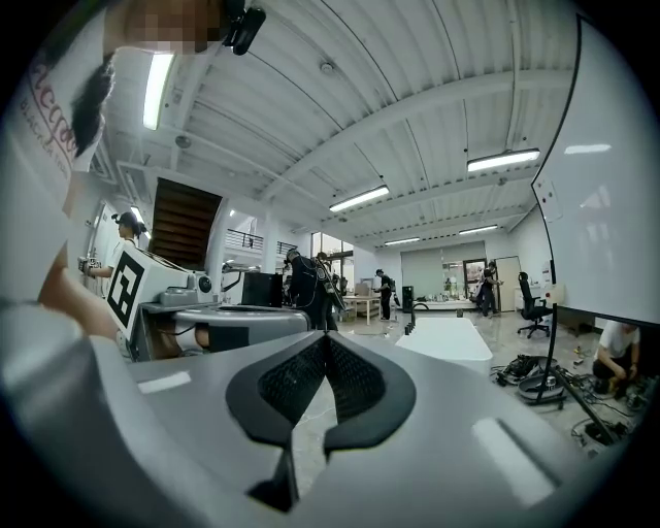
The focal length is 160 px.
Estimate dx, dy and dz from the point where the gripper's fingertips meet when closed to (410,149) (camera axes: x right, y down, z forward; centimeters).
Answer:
(103.1, -149.0, 148.8)

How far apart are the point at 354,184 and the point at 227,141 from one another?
1.96 meters

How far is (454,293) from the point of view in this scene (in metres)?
4.49

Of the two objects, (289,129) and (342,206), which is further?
(342,206)

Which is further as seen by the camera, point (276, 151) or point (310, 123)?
point (276, 151)

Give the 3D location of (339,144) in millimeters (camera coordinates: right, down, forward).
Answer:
(105, -1272, 1458)

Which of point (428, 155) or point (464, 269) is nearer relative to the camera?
point (428, 155)

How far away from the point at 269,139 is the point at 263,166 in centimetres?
52.2

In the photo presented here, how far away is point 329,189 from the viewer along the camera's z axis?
2.60 metres

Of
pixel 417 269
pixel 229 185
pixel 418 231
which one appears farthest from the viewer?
pixel 417 269

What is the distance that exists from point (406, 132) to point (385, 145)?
1.039 feet

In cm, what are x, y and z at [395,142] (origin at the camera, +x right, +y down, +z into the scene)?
(79.0, -144.6, 153.8)

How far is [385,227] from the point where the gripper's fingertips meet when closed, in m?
4.55

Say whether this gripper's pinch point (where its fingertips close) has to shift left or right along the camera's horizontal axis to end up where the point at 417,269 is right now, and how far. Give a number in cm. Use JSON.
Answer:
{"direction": "right", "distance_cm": 309.6}

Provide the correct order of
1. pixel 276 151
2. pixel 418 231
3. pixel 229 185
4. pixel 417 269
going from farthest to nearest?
pixel 417 269 → pixel 418 231 → pixel 229 185 → pixel 276 151

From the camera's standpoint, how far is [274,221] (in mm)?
2847

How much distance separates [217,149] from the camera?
1503 millimetres

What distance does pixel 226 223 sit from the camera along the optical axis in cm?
237.3

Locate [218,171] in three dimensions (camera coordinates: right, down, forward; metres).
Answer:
(-1.733, -1.406, 1.915)

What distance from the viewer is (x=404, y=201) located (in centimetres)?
260.8

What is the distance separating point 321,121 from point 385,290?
388.2 cm

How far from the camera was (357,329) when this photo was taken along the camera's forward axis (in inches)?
133.06

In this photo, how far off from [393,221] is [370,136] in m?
2.65

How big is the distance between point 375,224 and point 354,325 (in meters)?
2.71

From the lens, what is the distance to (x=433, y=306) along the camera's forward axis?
471.9 centimetres

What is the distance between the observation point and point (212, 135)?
1.29 m

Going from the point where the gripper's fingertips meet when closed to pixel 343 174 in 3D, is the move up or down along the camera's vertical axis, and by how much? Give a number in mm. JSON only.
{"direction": "up", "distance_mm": 1406}
